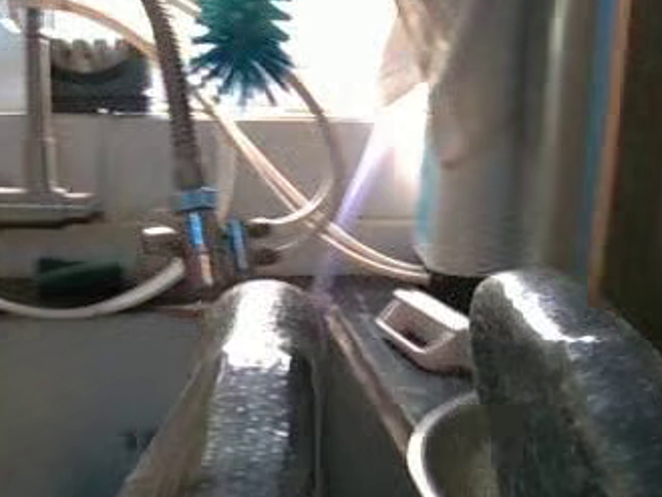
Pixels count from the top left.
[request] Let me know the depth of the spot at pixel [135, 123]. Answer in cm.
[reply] 61 centimeters or so.
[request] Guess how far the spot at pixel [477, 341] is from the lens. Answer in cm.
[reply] The depth is 10 centimeters.
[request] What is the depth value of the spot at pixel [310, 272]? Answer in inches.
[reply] Its depth is about 25 inches.
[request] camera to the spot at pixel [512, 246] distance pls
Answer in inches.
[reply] Around 19 inches.
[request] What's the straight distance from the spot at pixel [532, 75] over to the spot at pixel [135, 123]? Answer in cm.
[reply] The distance is about 30 centimeters.
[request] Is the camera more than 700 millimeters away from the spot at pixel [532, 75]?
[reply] No.
